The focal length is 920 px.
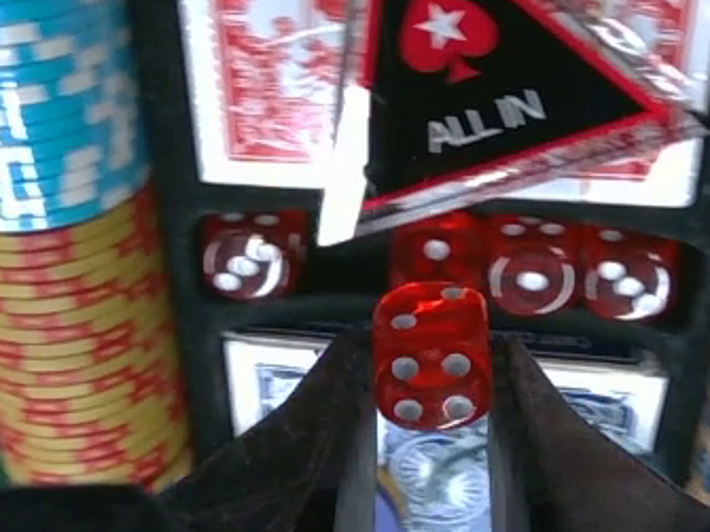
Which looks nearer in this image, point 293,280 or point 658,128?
point 658,128

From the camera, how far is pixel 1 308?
172mm

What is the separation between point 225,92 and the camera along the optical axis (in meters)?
0.164

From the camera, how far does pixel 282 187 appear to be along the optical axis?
6.95 inches

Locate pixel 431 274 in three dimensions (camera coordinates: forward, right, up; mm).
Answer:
(180, 15, -1)

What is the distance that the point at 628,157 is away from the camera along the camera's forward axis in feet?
0.507

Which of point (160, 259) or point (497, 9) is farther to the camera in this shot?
point (160, 259)

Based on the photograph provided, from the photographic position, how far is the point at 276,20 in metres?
0.155

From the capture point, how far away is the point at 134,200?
17.1cm

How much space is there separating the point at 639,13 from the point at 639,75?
0.010 m

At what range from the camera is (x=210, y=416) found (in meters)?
0.208

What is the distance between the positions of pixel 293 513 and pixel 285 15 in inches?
3.88

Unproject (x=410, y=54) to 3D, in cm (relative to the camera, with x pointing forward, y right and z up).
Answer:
(14.7, 0.9, 3.4)

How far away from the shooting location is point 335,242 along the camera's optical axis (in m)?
0.187

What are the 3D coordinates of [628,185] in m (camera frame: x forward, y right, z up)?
(0.162, 0.050, 0.015)

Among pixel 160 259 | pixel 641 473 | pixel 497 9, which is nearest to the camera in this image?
pixel 641 473

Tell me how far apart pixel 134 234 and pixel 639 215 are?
93 millimetres

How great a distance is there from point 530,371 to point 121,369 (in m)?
0.092

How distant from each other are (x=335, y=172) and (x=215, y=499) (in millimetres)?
92

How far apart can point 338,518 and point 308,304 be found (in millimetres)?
103

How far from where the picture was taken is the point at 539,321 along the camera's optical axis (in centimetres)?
18.8

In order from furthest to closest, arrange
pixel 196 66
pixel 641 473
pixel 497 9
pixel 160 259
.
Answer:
1. pixel 160 259
2. pixel 196 66
3. pixel 497 9
4. pixel 641 473

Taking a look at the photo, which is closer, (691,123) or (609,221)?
(691,123)
